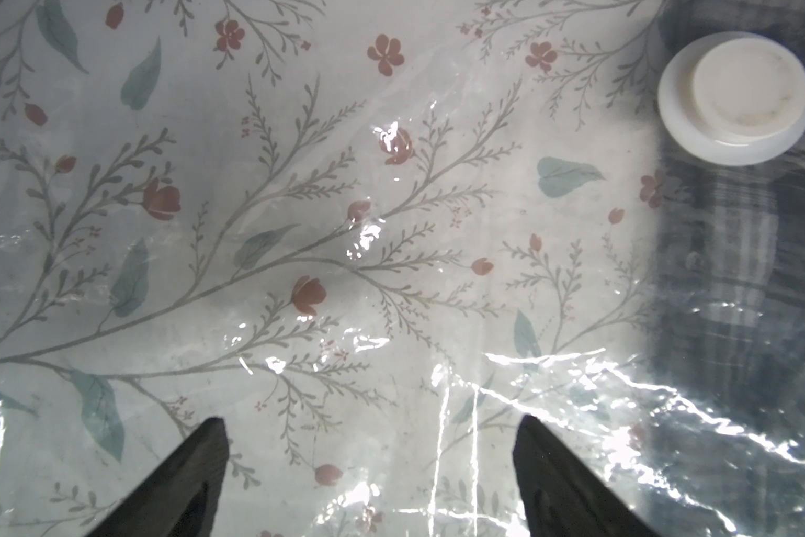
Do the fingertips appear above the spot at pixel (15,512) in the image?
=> yes
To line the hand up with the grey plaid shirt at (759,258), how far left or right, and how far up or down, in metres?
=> right: 0.171, up: 0.010
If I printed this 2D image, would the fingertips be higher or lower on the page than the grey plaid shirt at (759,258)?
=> lower
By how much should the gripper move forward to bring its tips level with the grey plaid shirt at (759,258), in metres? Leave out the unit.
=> 0.070
